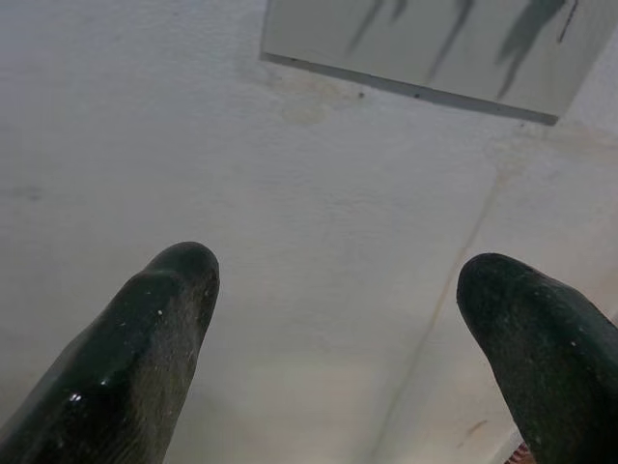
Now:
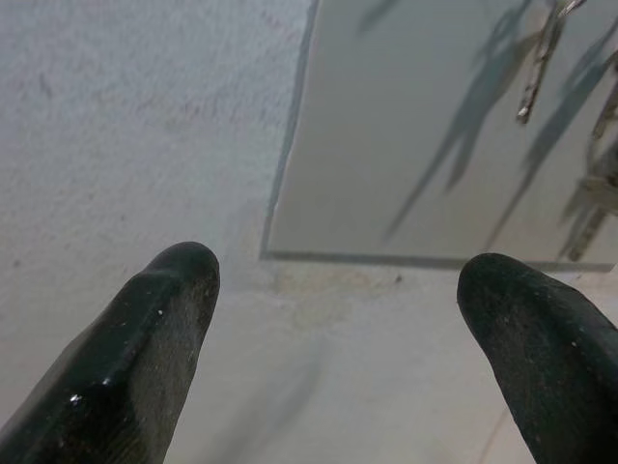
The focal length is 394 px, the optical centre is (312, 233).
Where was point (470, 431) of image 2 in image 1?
[432, 259]
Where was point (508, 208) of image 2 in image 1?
[447, 41]
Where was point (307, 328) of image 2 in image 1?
[293, 124]
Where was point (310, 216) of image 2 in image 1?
[292, 28]
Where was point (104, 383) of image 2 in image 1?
on the gripper
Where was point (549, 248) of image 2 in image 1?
[489, 87]
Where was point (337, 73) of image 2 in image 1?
out of view
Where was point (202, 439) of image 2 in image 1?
[222, 203]
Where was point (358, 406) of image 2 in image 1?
[335, 206]
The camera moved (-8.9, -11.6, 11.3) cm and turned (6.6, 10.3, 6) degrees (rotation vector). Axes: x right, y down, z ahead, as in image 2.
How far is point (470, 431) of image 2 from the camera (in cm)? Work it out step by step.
In image 1: (432, 259)
Lens distortion: small
With the camera's turn undone = (432, 259) rotated by (-6.6, -10.3, -6) degrees = (363, 294)
Shift in y = 294 - 431 = -137 px
Pixels from centre = 294 - 233 = 61 px
Depth = (focal length · move down - pixels from centre · move ahead) / shift = (394 · (-11.6) - 61 · 11.3) / (-137) = (-4570.4 - 689.3) / (-137) = -5259.7 / (-137) = 38.4 cm
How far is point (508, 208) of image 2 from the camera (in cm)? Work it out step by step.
In image 1: (447, 41)
Lens distortion: small
With the camera's turn undone = (447, 41) rotated by (-6.6, -10.3, -6) degrees = (351, 92)
Shift in x = 351 - 508 = -157 px
Pixels from centre = 351 - 312 = 39 px
Depth = (focal length · move right - pixels from centre · move ahead) / shift = (394 · (-8.9) - 39 · 11.3) / (-157) = (-3506.6 - 440.7) / (-157) = -3947.3 / (-157) = 25.1 cm
